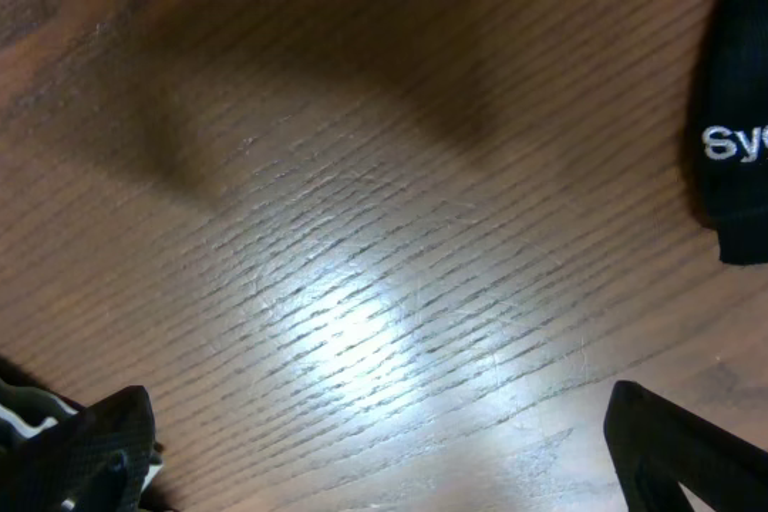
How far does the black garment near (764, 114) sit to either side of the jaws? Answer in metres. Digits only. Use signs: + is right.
0.100
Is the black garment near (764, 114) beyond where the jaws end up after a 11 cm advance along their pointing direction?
nope
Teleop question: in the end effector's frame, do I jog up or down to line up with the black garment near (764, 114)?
up
